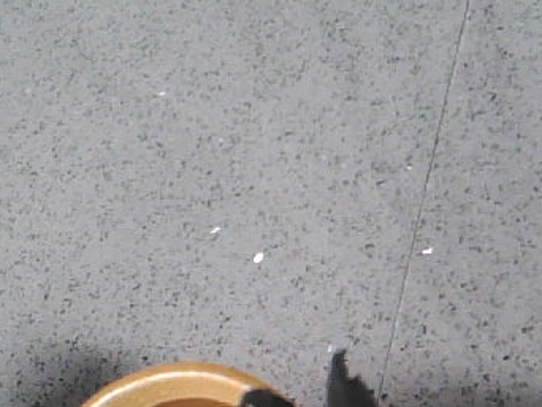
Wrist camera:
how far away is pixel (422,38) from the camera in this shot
The camera is 365 mm from pixel (422,38).
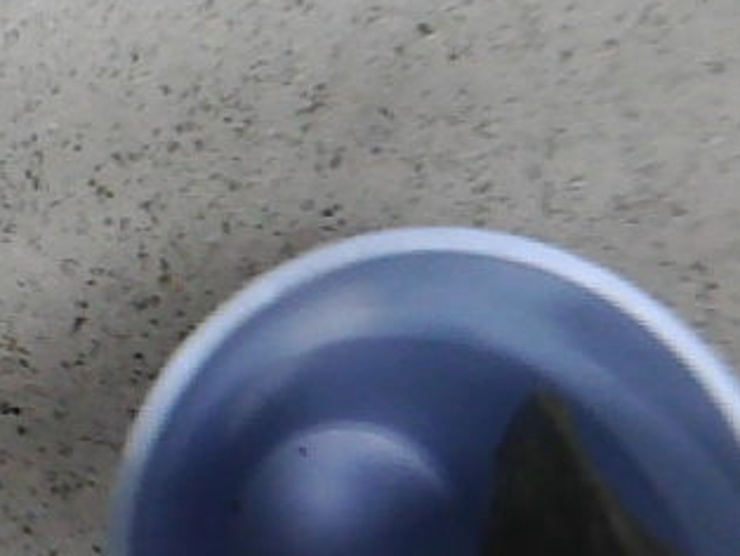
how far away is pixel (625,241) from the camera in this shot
The camera is 254 mm from pixel (625,241).
